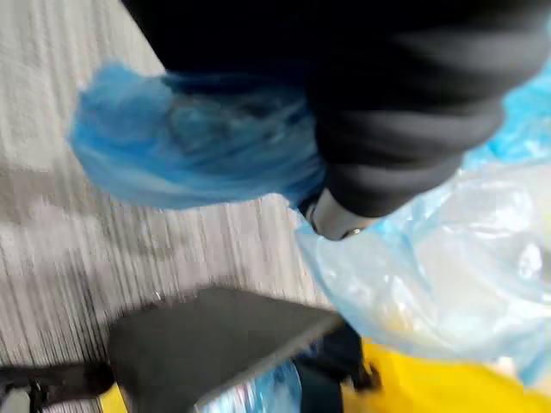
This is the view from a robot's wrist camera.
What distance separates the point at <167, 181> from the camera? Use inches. 4.2
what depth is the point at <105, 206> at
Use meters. 0.483
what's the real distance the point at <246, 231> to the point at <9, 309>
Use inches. 17.6
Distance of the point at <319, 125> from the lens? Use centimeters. 6.2
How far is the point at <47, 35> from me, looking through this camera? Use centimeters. 43.7
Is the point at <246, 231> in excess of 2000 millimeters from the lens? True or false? False
